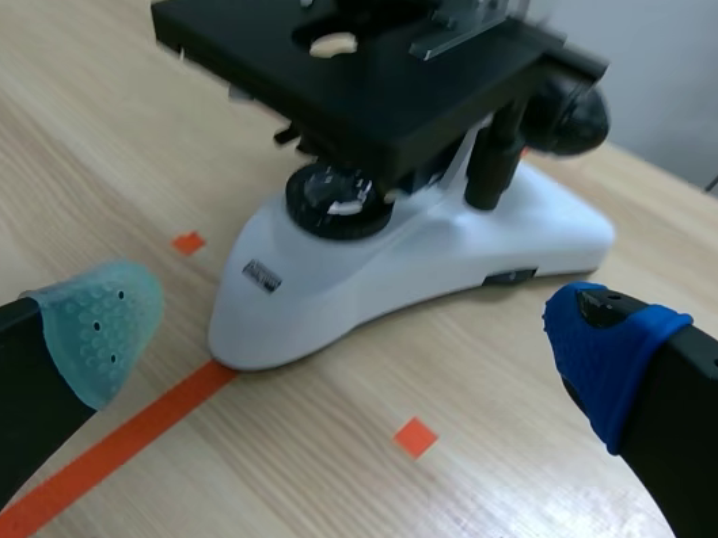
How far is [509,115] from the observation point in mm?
274

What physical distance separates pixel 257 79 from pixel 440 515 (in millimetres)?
233

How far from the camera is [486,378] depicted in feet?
1.112

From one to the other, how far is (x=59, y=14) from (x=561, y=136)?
57.0 centimetres

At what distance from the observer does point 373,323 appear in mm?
361

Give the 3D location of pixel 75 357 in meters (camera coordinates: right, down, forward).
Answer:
(-0.051, 0.016, 0.097)

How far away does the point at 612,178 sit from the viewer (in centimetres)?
50.2

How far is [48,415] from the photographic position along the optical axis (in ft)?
0.304

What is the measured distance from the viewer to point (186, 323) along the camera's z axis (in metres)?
0.349

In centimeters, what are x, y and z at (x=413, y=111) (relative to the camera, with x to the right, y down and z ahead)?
(2.0, -5.9, 19.9)

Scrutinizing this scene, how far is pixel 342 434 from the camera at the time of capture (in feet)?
1.003

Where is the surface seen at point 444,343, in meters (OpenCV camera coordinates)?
(0.058, 0.050, 0.355)

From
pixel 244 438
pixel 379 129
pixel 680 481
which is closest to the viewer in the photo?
pixel 680 481

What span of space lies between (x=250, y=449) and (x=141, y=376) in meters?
0.081

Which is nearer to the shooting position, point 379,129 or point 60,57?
point 379,129

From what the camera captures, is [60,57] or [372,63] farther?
[60,57]

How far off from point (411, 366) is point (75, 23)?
1.750 feet

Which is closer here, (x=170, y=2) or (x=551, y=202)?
(x=170, y=2)

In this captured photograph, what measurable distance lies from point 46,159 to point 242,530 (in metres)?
0.342

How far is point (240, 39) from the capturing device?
0.222 metres

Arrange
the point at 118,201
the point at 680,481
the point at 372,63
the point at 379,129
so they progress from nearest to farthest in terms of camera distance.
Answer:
the point at 680,481, the point at 379,129, the point at 372,63, the point at 118,201

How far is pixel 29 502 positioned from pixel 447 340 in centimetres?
25.1

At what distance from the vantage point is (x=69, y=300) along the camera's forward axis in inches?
3.70
